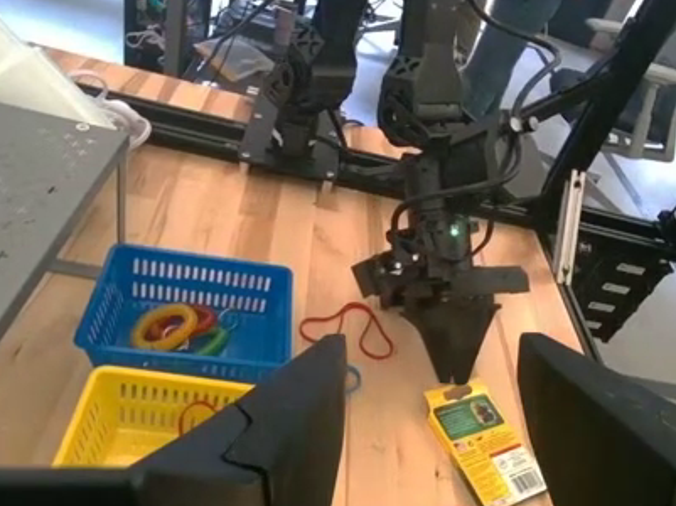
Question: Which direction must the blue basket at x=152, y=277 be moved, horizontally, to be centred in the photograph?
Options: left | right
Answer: right

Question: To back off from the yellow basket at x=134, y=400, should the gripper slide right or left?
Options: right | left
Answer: right

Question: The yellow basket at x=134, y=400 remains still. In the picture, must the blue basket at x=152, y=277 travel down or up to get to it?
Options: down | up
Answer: down

